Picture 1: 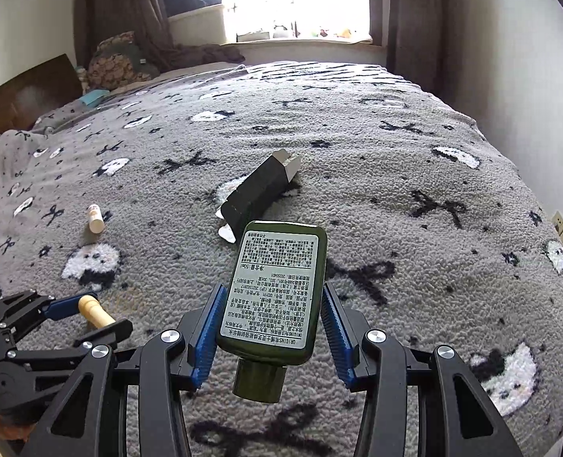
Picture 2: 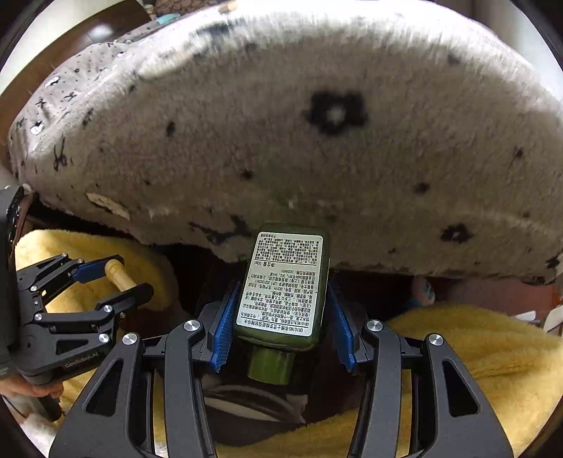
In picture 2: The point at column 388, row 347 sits 61 mm from the camera.
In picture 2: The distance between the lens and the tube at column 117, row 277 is 149 mm.
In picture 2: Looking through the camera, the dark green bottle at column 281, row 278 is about 102 mm away.
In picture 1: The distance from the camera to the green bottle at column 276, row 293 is 99 mm.
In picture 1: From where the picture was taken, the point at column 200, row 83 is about 756 mm away.
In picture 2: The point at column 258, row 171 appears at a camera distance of 127 mm.
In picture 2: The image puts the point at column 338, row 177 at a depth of 114 mm.
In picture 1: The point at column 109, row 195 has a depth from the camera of 308 mm.
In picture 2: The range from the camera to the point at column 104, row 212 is 252 mm.
